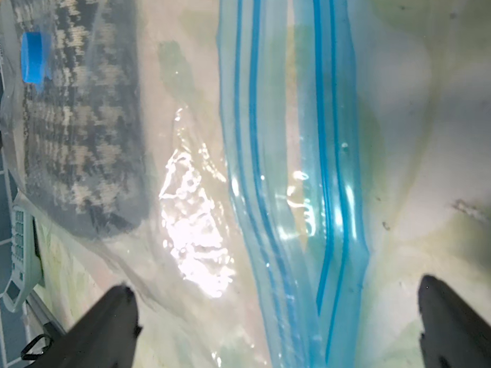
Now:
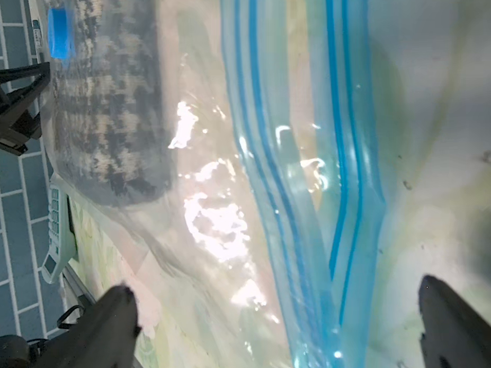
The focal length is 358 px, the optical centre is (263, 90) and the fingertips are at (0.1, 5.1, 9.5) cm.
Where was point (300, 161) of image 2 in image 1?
[288, 200]
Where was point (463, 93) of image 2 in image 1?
[435, 146]
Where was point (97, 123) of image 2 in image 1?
[75, 154]
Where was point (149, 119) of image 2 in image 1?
[128, 150]
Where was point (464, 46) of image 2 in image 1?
[436, 104]
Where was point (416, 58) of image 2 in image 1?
[394, 111]
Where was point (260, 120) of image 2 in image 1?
[253, 159]
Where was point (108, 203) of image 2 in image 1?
[85, 235]
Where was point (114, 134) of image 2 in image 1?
[92, 166]
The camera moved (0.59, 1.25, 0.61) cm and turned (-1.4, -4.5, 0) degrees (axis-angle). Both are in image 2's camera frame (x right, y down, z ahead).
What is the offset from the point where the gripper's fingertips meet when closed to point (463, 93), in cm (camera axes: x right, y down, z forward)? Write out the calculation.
In image 1: (435, 146)
Lens distortion: small, but non-square pixels can throw off triangulation
Depth by eye ≈ 10.0 cm
Right of the camera = (x - centre x) · depth / focal length = (463 - 263) · 10.0 / 358 = 5.6 cm
Down from the camera = (y - centre y) · depth / focal length = (93 - 90) · 10.0 / 358 = 0.1 cm
From the fingertips = (right, down, depth) - fingertips = (5.6, 0.1, 10.0) - (0.1, 5.1, 9.5) = (5.5, -5.0, 0.5) cm
Would closing now pinch that exact spot? no
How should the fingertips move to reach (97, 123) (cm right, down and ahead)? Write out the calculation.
In image 1: (75, 154)
Lens distortion: small, but non-square pixels can throw off triangulation
Depth by eye ≈ 24.3 cm
Right of the camera = (x - centre x) · depth / focal length = (97 - 263) · 24.3 / 358 = -11.3 cm
Down from the camera = (y - centre y) · depth / focal length = (123 - 90) · 24.3 / 358 = 2.2 cm
From the fingertips = (right, down, depth) - fingertips = (-11.3, 2.2, 24.3) - (0.1, 5.1, 9.5) = (-11.4, -2.9, 14.8) cm
Would closing now pinch that exact spot? no
